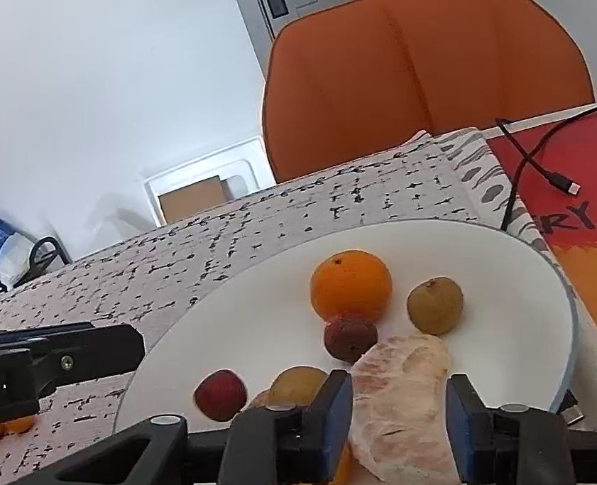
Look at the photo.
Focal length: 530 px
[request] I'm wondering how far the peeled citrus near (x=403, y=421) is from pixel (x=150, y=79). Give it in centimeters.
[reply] 172.6 centimetres.
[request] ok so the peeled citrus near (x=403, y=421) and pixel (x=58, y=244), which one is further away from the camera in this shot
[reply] Pixel (x=58, y=244).
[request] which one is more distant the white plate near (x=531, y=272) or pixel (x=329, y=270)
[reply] Pixel (x=329, y=270).
